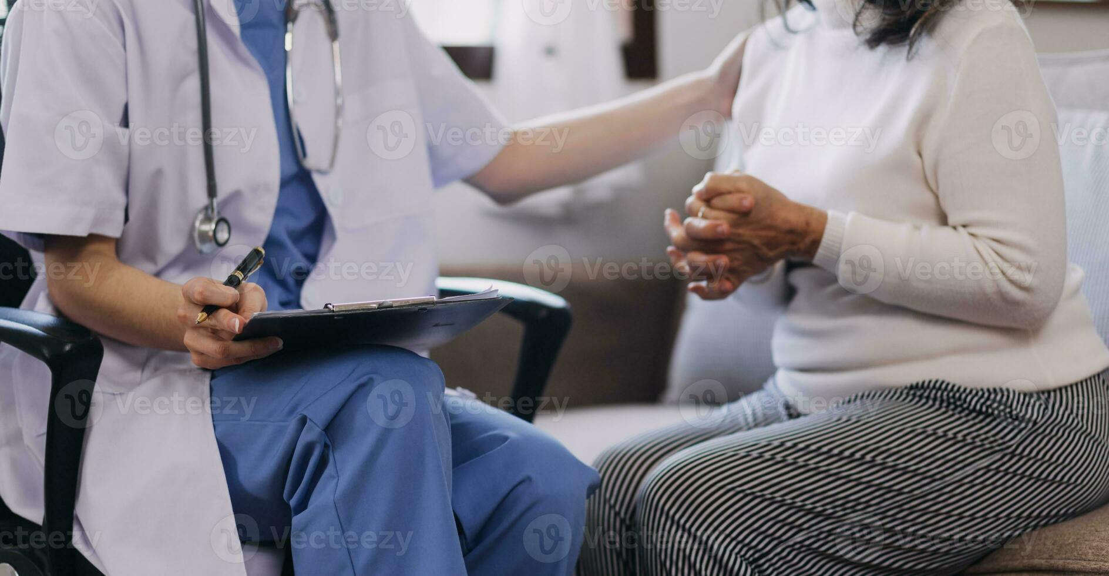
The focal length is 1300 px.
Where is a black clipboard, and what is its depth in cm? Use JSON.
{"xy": [375, 323], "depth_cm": 120.8}
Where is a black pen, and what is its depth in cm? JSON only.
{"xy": [237, 278], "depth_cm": 126.4}
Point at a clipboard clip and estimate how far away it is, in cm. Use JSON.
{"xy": [380, 304], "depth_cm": 120.7}
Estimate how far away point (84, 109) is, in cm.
134.4
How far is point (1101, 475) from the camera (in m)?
1.494
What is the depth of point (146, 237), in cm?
144.3
